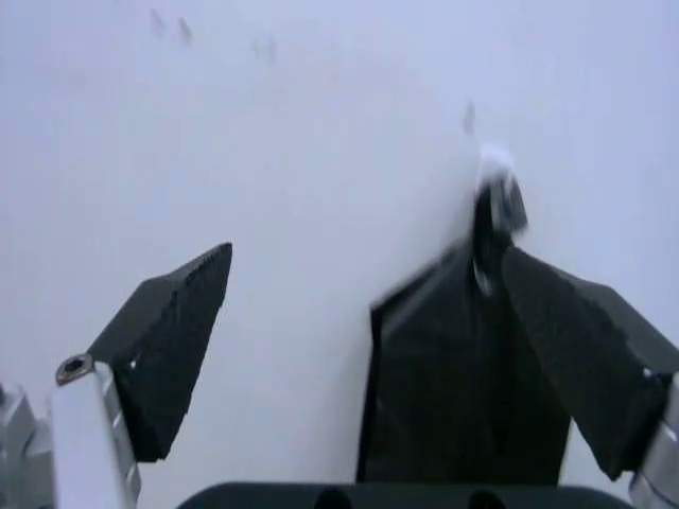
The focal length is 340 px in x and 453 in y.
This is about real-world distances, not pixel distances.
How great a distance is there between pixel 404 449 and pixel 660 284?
0.47m

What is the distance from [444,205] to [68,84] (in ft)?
1.57

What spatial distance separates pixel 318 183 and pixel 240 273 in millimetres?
133

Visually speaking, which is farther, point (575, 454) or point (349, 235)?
point (575, 454)

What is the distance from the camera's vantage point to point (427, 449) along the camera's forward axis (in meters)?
0.47

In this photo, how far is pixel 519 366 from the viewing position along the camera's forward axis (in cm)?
47.8

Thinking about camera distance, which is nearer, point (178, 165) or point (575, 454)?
point (178, 165)

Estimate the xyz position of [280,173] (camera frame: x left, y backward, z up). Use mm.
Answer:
(75, -440, 81)

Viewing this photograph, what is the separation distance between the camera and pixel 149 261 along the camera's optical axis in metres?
0.42

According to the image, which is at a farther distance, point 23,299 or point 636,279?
point 636,279

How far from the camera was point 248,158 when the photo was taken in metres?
0.43

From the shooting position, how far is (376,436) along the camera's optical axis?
0.44 meters

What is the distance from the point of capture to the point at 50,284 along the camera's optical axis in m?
0.41

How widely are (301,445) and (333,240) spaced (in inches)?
8.59

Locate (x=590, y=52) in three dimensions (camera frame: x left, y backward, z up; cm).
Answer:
(-36.7, -50.0, 22.6)

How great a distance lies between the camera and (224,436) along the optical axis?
45.6cm

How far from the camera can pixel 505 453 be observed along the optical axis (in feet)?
1.60

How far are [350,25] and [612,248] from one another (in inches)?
18.74

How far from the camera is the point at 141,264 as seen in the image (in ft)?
1.38

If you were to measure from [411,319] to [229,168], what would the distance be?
10.66 inches

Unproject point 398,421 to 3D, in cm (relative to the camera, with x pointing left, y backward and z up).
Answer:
(-7.7, -44.9, -16.0)
